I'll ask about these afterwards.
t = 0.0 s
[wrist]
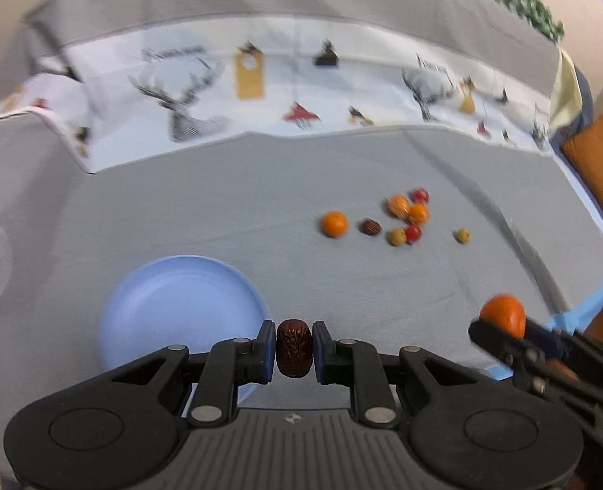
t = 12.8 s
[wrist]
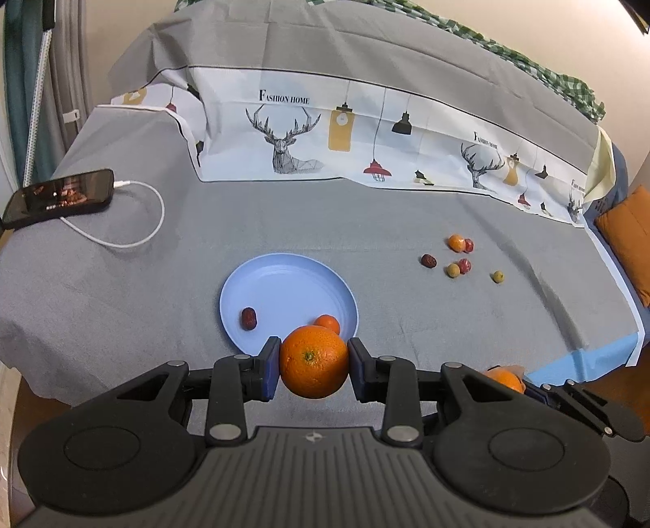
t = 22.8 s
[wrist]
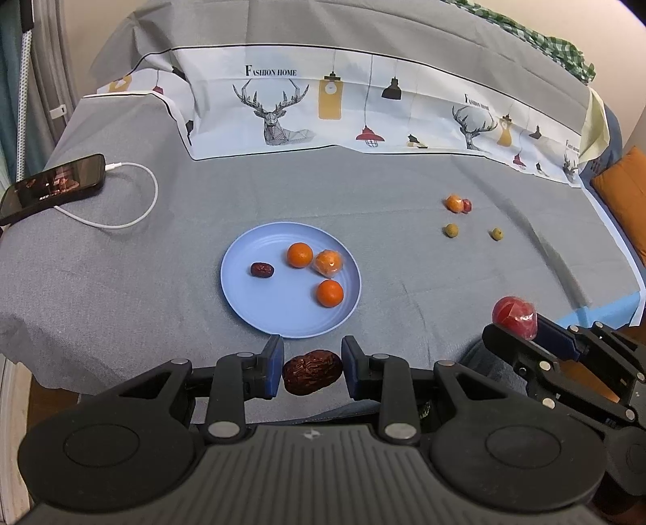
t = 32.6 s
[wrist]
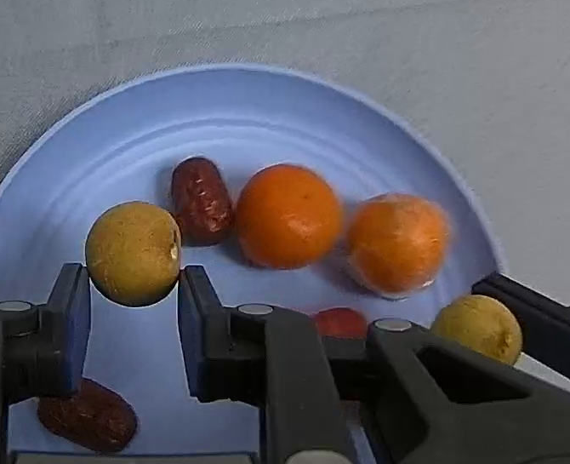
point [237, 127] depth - 24 cm.
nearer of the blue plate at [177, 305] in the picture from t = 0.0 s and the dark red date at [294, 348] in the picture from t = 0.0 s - The dark red date.
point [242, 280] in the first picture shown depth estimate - 34 cm.
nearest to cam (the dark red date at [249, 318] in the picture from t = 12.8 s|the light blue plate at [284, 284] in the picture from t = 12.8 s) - The dark red date.
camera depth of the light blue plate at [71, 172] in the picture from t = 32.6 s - 21 cm.
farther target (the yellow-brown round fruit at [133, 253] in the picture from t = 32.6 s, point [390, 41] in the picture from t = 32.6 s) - Point [390, 41] in the picture from t = 32.6 s.
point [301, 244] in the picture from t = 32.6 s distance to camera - 22 cm.
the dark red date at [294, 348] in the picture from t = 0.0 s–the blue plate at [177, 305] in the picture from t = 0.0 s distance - 24 cm.
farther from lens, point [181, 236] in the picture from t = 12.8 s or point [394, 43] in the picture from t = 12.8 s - Point [394, 43] in the picture from t = 12.8 s.
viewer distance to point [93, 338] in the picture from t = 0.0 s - 27 cm.
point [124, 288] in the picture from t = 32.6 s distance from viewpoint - 14 cm.
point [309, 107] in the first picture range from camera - 60 cm.
